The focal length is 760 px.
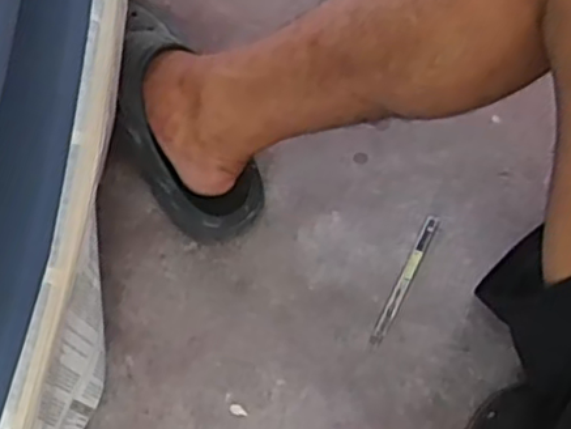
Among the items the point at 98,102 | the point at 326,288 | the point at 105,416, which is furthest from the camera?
the point at 326,288

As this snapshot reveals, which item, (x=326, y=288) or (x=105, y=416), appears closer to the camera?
(x=105, y=416)

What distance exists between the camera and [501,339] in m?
0.71

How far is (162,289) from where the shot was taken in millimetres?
694

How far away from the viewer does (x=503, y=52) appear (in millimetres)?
534

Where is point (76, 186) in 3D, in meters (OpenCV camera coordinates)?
(-0.141, -0.019, 0.508)

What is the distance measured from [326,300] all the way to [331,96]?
8.07 inches

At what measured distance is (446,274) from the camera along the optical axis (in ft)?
2.38

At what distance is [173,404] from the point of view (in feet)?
2.13

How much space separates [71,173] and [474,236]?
0.40m

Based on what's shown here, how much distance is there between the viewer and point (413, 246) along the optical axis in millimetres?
732

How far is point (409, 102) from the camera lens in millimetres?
572

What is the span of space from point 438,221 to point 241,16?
30.0 cm

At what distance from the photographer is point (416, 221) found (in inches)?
29.12

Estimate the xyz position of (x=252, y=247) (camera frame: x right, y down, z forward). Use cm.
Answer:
(-3.1, 3.2, 71.4)

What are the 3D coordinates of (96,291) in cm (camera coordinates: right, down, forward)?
(-14.0, 5.6, 54.9)

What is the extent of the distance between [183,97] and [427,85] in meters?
0.21

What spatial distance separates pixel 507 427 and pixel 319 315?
187 millimetres

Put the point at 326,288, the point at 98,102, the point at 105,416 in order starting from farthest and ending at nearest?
the point at 326,288
the point at 105,416
the point at 98,102

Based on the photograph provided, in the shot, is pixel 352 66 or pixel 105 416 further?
pixel 105 416

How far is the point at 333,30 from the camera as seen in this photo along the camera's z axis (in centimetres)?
58.0

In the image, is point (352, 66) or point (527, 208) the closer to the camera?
point (352, 66)

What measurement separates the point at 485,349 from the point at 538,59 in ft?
0.90
